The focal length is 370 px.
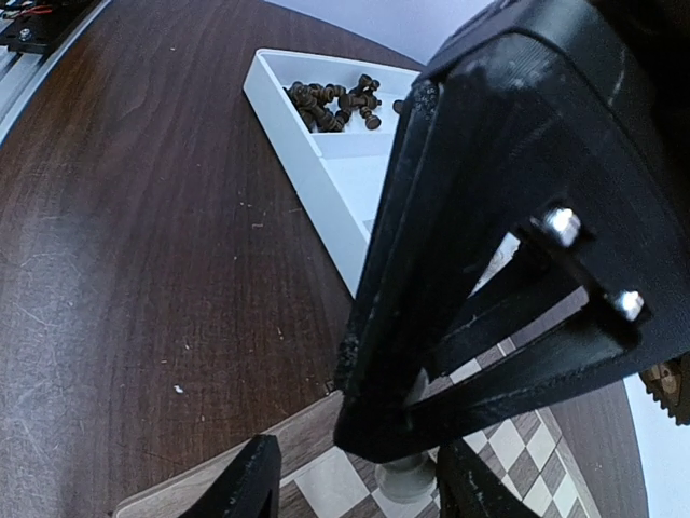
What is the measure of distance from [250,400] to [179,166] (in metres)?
0.164

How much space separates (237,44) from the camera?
0.342 m

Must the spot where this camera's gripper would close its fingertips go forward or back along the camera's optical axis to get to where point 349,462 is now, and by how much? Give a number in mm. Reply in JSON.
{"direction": "forward", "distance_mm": 75}

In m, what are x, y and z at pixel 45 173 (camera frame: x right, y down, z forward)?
(-0.199, -0.054, 0.178)

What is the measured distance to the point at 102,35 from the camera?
25.6cm

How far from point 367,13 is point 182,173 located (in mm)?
444

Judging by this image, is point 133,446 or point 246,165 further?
point 246,165

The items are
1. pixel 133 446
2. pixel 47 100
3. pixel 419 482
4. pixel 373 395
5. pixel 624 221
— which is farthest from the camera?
pixel 47 100

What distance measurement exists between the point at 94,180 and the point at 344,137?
19.4 centimetres

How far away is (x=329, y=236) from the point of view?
0.254 m

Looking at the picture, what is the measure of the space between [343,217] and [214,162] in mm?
106

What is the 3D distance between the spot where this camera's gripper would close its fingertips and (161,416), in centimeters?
11.9

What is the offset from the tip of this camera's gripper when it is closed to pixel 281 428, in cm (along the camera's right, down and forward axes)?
(-3.5, 2.9, 7.0)

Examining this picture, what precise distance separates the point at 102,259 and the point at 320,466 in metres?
0.164

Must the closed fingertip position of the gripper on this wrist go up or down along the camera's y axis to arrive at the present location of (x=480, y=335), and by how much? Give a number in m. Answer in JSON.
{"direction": "up", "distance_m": 0.034}

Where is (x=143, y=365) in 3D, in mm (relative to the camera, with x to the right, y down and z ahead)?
(-107, 57, 164)

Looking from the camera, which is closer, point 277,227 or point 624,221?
point 624,221

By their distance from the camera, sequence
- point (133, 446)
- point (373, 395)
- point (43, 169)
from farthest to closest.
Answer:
point (43, 169) > point (133, 446) > point (373, 395)

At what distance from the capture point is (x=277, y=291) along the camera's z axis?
8.88 inches

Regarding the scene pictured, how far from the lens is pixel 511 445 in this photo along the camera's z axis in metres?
0.220

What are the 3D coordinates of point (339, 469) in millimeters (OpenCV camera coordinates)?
(-6, 107, 162)

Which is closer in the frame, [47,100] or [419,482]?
[419,482]

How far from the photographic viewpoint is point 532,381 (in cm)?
6.0

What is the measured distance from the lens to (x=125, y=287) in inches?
7.00

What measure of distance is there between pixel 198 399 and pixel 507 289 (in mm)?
159

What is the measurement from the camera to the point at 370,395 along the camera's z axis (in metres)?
0.064

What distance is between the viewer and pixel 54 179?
0.589ft
